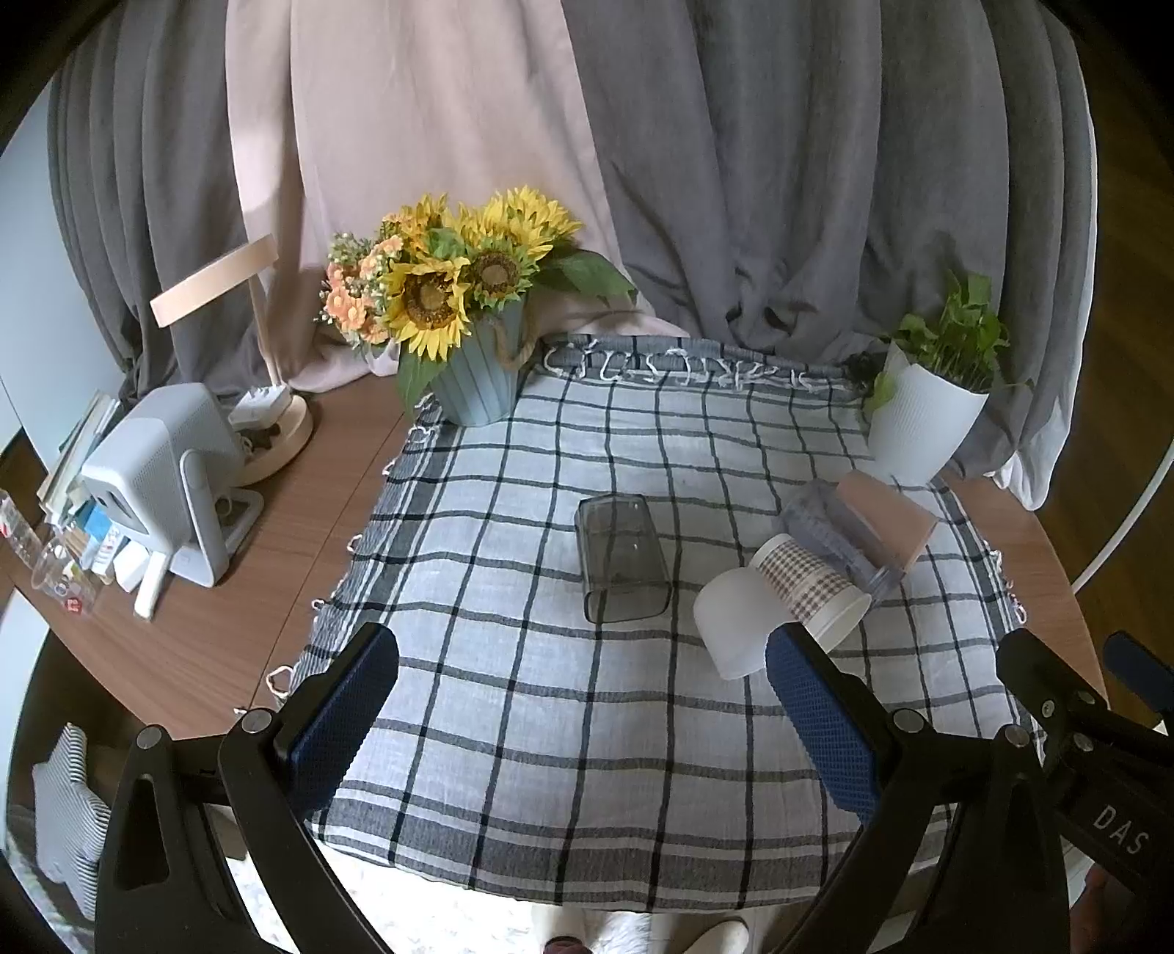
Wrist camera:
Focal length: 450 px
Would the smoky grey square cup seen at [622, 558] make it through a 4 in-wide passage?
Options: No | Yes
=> Yes
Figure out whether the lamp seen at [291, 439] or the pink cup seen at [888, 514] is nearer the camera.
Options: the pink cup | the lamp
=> the pink cup
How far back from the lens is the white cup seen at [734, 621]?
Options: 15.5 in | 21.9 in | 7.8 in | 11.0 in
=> 11.0 in
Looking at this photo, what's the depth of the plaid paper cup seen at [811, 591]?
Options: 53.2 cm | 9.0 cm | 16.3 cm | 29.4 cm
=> 29.4 cm
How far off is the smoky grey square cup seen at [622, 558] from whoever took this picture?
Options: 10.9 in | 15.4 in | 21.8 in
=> 15.4 in
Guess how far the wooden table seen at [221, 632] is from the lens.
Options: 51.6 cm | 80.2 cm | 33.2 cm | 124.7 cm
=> 33.2 cm
